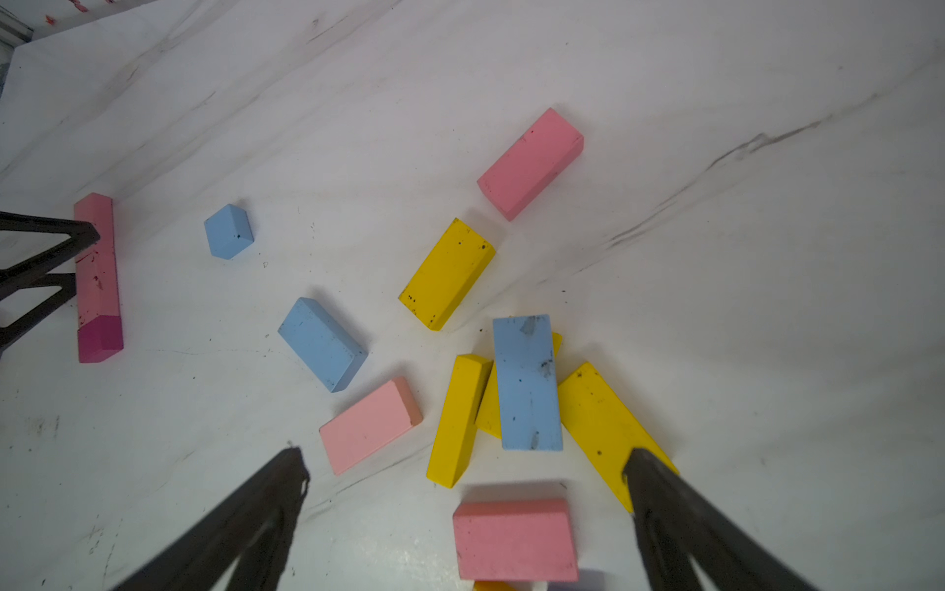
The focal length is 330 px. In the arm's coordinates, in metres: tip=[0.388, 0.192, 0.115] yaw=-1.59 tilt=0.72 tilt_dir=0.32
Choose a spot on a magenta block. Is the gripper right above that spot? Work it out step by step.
Magenta block: at (100, 340)
Where the gripper would land: (504, 425)
Error right in the image ≈ -0.344 m
Error up in the image ≈ 0.041 m
Image right, in the arm's axes = (cos(yaw), sin(yaw)) = (cos(-1.59), sin(-1.59)) = (-0.019, -1.000)
Image up, in the arm's axes = (-sin(yaw), cos(yaw)) = (1.000, -0.019)
Move = error right × image right + error up × image up = -0.344 × (-0.019, -1.000) + 0.041 × (1.000, -0.019) = (0.048, 0.343) m
New position = tip + move = (0.388, 0.192) + (0.048, 0.343) = (0.436, 0.535) m
Distance to move = √(0.048² + 0.343²) = 0.346 m
Lined up (within 0.02 m)? 0.346 ≥ 0.02, so no
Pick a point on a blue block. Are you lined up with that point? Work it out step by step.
Blue block: at (527, 383)
Where the gripper would land: (504, 425)
Error right in the image ≈ 0.012 m
Error up in the image ≈ 0.019 m
Image right, in the arm's axes = (cos(yaw), sin(yaw)) = (cos(-1.59), sin(-1.59)) = (-0.019, -1.000)
Image up, in the arm's axes = (-sin(yaw), cos(yaw)) = (1.000, -0.019)
Move = error right × image right + error up × image up = 0.012 × (-0.019, -1.000) + 0.019 × (1.000, -0.019) = (0.019, -0.012) m
New position = tip + move = (0.388, 0.192) + (0.019, -0.012) = (0.407, 0.180) m
Distance to move = √(0.019² + (-0.012)²) = 0.022 m
Lined up (within 0.02 m)? 0.022 ≥ 0.02, so no
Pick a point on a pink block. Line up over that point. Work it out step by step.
Pink block: at (513, 537)
Where the gripper would land: (504, 425)
Error right in the image ≈ 0.001 m
Error up in the image ≈ -0.053 m
Image right, in the arm's axes = (cos(yaw), sin(yaw)) = (cos(-1.59), sin(-1.59)) = (-0.019, -1.000)
Image up, in the arm's axes = (-sin(yaw), cos(yaw)) = (1.000, -0.019)
Move = error right × image right + error up × image up = 0.001 × (-0.019, -1.000) + (-0.053) × (1.000, -0.019) = (-0.053, 0.000) m
New position = tip + move = (0.388, 0.192) + (-0.053, 0.000) = (0.335, 0.192) m
Distance to move = √((-0.053)² + 0.000²) = 0.053 m
Lined up before moving (within 0.02 m)? 0.053 ≥ 0.02, so no
